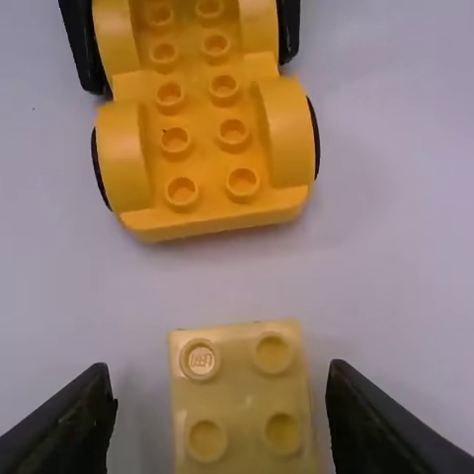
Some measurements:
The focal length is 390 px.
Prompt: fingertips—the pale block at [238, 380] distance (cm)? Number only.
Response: 0.7

